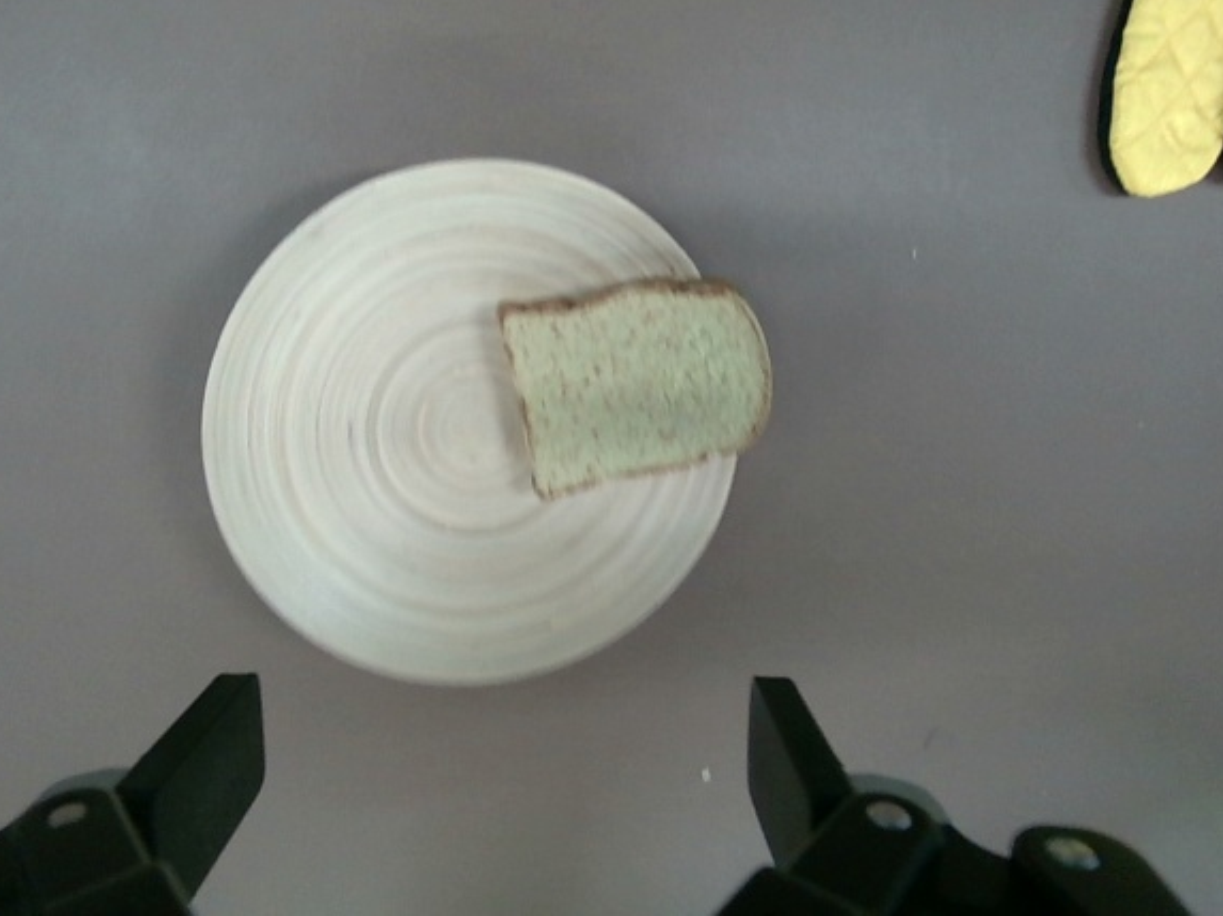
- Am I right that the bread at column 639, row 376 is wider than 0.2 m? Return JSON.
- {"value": false}
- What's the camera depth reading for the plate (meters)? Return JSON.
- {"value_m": 0.486}
